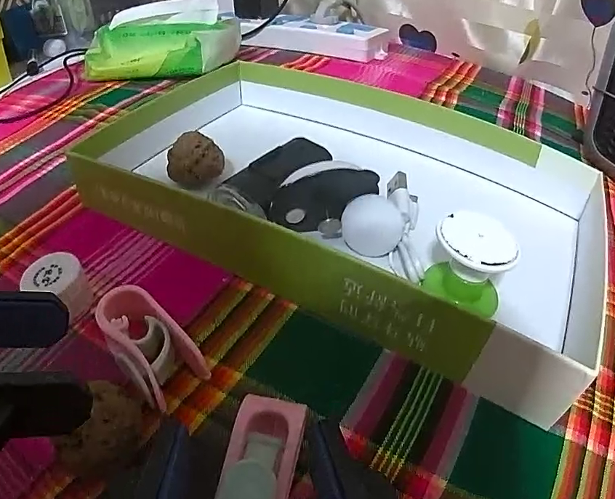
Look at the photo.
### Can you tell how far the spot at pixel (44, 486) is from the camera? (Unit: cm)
10.7 cm

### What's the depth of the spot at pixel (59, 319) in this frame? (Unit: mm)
120 mm

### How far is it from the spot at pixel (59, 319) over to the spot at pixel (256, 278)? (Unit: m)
0.077 m

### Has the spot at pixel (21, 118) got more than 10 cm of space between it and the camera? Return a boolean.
true

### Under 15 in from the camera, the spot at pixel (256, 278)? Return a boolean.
true

